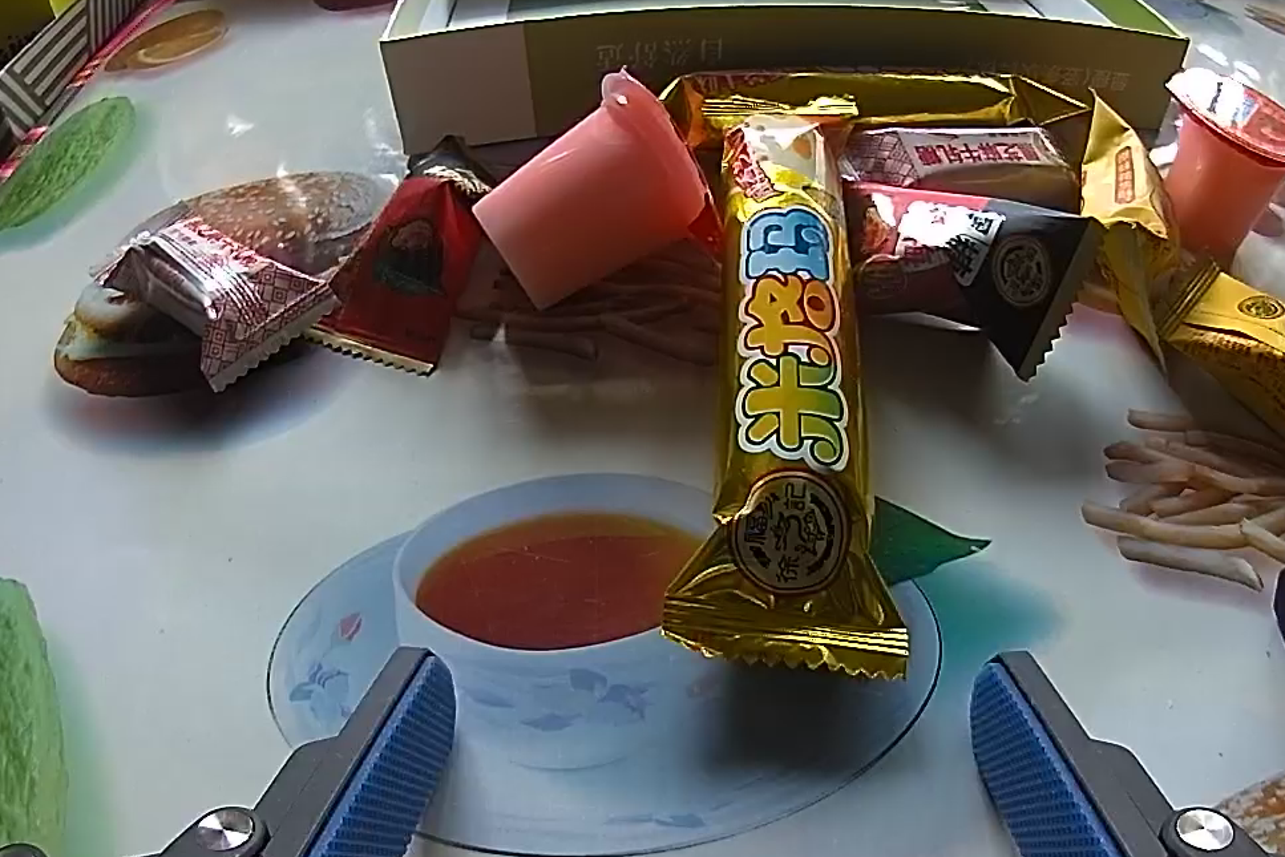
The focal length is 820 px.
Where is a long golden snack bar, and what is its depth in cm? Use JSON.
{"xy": [800, 409], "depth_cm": 12.7}
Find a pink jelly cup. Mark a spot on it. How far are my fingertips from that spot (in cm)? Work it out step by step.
Where the fingertips would meet: pixel (704, 664), depth ≈ 13.1 cm
Pink jelly cup: pixel (588, 197), depth ≈ 15.6 cm
Forward = object depth - fingertip depth = 15.6 - 13.1 = 2.5 cm
Right of the fingertips ≈ -2.3 cm
Down from the fingertips ≈ -8.5 cm
Total distance = sqrt(forward^2 + right^2 + down^2) = sqrt(2.5^2 + (-2.3)^2 + (-8.5)^2) = 9.2 cm
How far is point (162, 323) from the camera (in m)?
0.172
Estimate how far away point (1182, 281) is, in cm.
16.5
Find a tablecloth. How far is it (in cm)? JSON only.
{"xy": [49, 489], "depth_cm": 14.0}
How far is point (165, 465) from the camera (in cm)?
14.6
